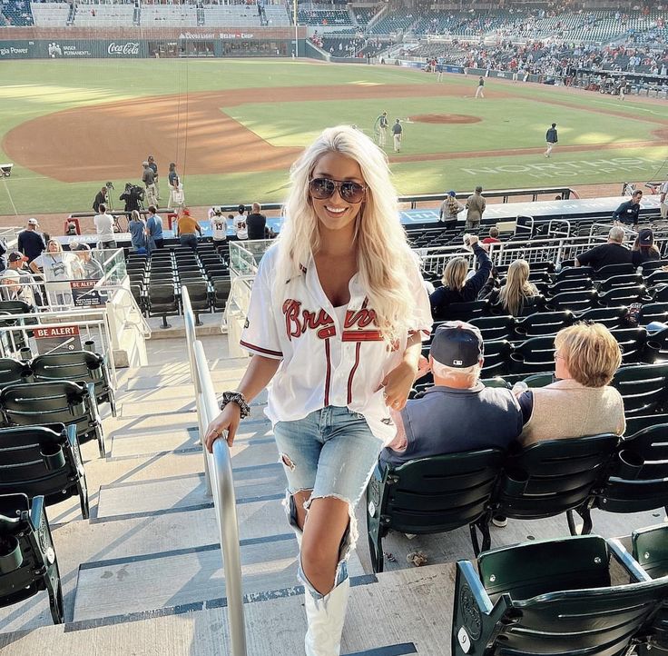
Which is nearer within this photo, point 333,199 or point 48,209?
point 333,199

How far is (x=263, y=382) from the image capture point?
2.46 metres

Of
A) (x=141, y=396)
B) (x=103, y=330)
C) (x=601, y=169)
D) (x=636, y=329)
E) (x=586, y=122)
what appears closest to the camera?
(x=636, y=329)

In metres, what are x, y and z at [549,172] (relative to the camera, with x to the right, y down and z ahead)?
(8.96, -6.47, 25.33)

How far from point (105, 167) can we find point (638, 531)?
28048 mm

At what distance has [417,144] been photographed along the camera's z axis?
2980 centimetres

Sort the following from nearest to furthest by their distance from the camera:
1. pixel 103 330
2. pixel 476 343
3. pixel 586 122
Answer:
pixel 476 343
pixel 103 330
pixel 586 122

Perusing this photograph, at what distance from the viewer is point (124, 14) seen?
6206 cm

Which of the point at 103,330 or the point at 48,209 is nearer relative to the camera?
the point at 103,330

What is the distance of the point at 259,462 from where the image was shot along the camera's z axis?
4766mm

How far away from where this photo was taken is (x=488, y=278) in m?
8.15

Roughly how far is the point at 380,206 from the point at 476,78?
193 feet

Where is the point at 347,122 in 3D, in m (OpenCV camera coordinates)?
(0.72, -11.22, 33.25)

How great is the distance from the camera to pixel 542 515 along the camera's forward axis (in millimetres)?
3225

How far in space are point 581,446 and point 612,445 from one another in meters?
0.16

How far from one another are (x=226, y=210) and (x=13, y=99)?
2894 centimetres

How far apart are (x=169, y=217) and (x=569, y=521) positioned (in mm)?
18481

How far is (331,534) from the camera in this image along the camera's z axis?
83.5 inches

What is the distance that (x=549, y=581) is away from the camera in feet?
7.62

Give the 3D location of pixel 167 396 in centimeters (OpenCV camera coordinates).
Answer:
(-184, 76, 671)

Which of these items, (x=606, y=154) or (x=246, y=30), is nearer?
(x=606, y=154)

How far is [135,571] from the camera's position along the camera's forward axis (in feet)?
10.2

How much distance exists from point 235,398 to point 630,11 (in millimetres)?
78227
